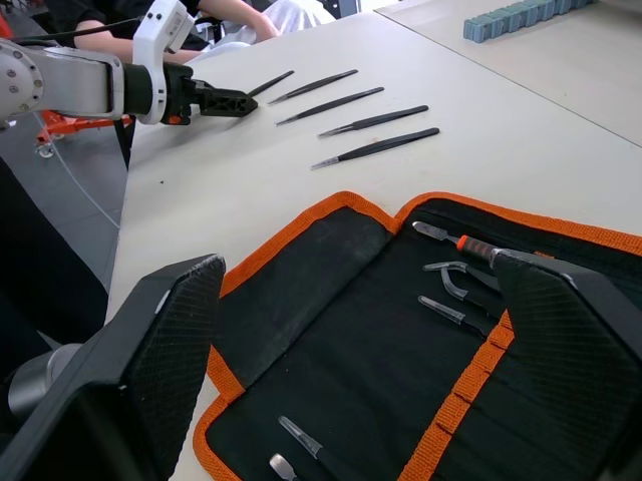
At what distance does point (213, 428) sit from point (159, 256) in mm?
156

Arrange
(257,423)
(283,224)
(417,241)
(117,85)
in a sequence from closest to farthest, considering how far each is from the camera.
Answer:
1. (257,423)
2. (417,241)
3. (283,224)
4. (117,85)

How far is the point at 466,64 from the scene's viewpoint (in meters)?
0.433

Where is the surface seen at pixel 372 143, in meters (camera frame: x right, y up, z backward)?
(0.049, 0.085, -0.355)

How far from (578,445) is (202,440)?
164mm

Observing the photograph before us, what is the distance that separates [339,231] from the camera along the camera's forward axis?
25.8cm

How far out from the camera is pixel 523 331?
0.286 feet

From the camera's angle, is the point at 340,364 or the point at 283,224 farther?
the point at 283,224

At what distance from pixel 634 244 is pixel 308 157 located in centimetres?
24.7

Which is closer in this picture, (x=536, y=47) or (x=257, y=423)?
(x=257, y=423)

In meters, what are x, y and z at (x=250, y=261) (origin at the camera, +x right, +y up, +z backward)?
(-0.042, -0.014, -0.247)

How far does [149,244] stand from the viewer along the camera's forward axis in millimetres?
317

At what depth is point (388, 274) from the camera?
0.238 meters

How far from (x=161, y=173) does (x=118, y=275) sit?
0.134 metres

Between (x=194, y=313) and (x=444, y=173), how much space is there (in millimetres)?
260

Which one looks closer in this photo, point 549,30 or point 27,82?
point 27,82

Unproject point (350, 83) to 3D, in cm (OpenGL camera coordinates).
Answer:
(3.9, 18.1, -46.0)

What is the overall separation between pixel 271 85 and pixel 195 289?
0.474m

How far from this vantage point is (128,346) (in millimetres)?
60

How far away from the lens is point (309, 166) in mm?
348

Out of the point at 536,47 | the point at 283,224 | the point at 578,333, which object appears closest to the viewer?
the point at 578,333

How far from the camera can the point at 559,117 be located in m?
0.320

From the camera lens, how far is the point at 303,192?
32.1cm
